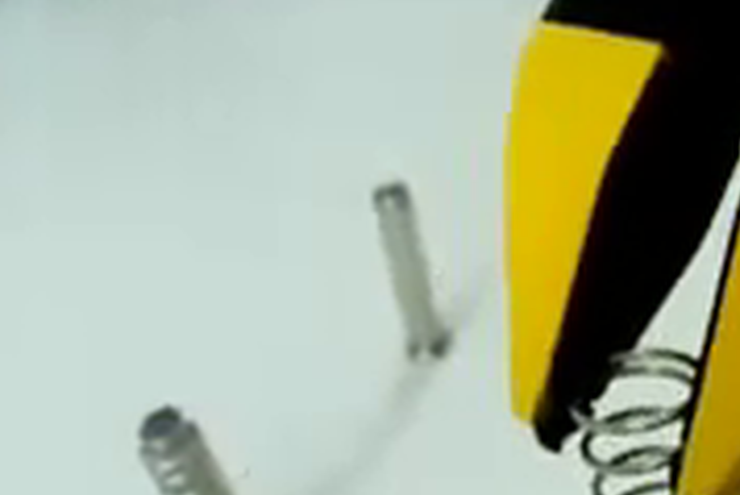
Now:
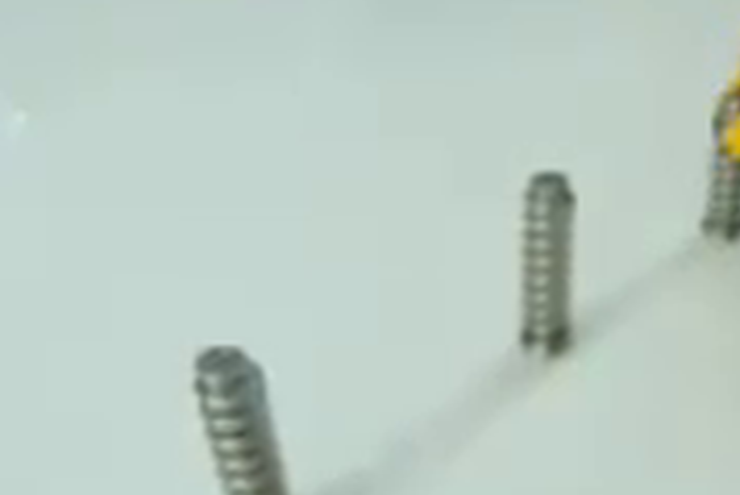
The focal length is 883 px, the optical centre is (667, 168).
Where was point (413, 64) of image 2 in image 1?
[83, 212]
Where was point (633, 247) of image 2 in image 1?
[337, 407]
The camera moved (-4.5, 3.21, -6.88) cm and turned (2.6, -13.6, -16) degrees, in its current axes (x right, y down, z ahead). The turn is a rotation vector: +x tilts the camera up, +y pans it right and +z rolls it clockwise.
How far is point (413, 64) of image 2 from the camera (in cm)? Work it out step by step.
Same point in image 1: (83, 212)
Lens distortion: too large to triangulate
Depth by eye ≈ 49.1 cm
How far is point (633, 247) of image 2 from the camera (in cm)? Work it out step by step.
Same point in image 1: (337, 407)
Lens distortion: too large to triangulate
Depth by eye ≈ 33.3 cm
